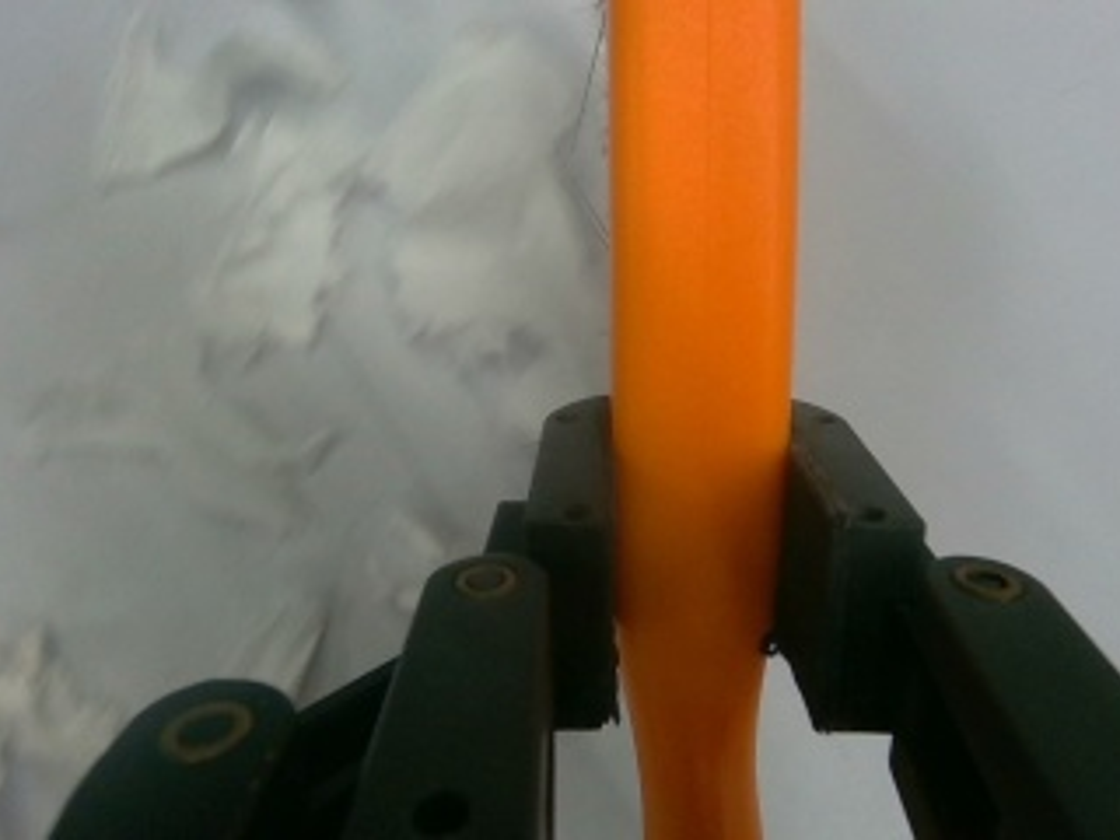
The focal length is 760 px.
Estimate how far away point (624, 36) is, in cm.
8.2
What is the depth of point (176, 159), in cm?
18.7
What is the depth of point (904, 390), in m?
0.19
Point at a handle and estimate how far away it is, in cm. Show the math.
Location: (705, 351)
Endpoints: (614, 420), (789, 420)
Size in pixels = 789 - 614 = 175 px
Real size ~ 2.1 cm
Depth = focal length * real size / size in pixels = 760 * 2.1 / 175 = 9.1 cm
